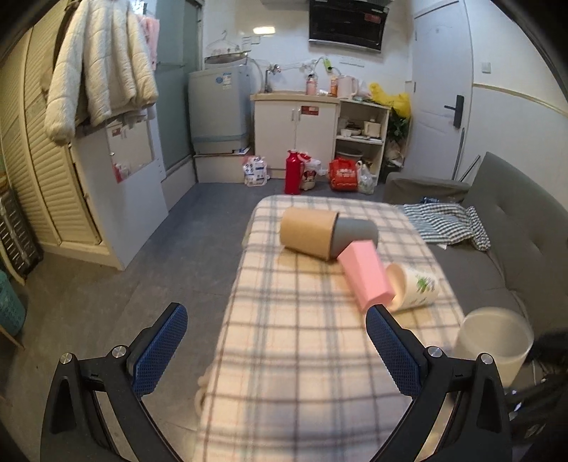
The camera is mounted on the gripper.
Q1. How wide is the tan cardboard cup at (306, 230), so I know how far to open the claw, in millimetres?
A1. 87

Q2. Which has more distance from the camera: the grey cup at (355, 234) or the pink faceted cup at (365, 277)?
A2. grey cup

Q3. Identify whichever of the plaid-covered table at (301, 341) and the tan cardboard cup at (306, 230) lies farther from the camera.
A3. tan cardboard cup

